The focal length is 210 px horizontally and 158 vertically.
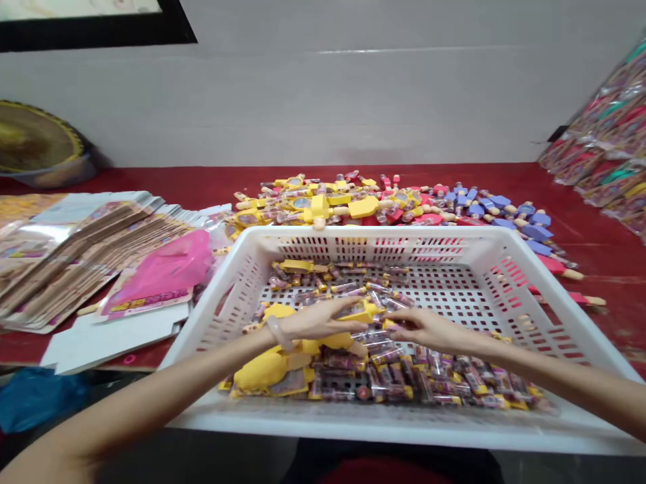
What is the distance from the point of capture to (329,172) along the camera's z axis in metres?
1.05

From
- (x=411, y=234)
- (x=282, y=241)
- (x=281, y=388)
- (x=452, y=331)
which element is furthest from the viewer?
(x=282, y=241)

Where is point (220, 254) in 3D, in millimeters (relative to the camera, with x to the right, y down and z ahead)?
(-249, 40, 542)

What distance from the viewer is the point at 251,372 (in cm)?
34.9

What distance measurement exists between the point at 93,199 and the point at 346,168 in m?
0.98

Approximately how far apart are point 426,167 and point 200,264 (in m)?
1.09

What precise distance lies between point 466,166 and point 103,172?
1.99 metres

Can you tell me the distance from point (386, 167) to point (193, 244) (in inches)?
37.31

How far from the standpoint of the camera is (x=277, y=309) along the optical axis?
0.49 meters

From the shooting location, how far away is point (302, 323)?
0.981 feet

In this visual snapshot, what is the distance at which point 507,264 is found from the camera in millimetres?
429

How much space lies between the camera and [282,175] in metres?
1.11

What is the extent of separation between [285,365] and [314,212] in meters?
0.38

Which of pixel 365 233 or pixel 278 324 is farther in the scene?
pixel 365 233

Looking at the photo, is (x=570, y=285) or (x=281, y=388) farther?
(x=570, y=285)

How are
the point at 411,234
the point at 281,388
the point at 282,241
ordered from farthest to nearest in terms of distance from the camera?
the point at 282,241 → the point at 411,234 → the point at 281,388

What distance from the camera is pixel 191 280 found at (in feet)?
1.96

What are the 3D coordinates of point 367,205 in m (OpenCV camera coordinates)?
(0.118, -0.126, 0.542)

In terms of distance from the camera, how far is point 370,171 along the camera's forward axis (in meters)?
1.02

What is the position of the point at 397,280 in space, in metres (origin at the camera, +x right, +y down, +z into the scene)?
(0.199, 0.134, 0.549)

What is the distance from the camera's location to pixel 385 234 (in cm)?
48.0

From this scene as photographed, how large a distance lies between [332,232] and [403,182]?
0.68m

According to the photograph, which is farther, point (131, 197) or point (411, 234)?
point (131, 197)
